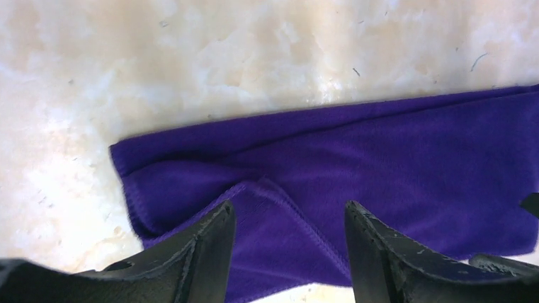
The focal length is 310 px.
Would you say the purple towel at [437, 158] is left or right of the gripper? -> Hmm, right.
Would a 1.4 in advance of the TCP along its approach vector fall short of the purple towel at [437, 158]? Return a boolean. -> True
